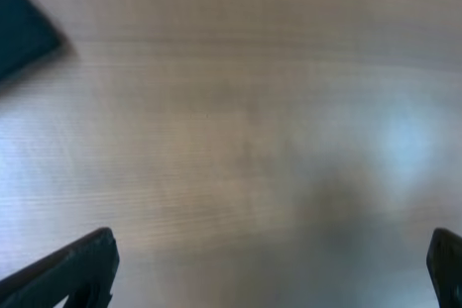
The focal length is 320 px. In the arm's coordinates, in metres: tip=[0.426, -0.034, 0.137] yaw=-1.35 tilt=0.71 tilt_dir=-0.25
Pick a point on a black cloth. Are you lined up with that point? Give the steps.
Black cloth: pixel (7, 35)
Going straight down, the gripper lands at: (198, 208)
Error right in the picture: about -0.120 m
Error up in the picture: about 0.104 m
Picture right, in the arm's axes = (cos(yaw), sin(yaw)) = (cos(-1.35), sin(-1.35)) = (0.219, -0.976)
Picture up, in the arm's axes = (-sin(yaw), cos(yaw)) = (0.976, 0.219)
Move = error right * picture right + error up * picture up = -0.120 * (0.219, -0.976) + 0.104 * (0.976, 0.219) = (0.075, 0.140) m
Target = tip + move = (0.426, -0.034) + (0.075, 0.140) = (0.501, 0.106) m
Length of the move = sqrt(0.075^2 + 0.140^2) = 0.159 m
Lined up (within 0.02 m)? 0.159 >= 0.02, so no
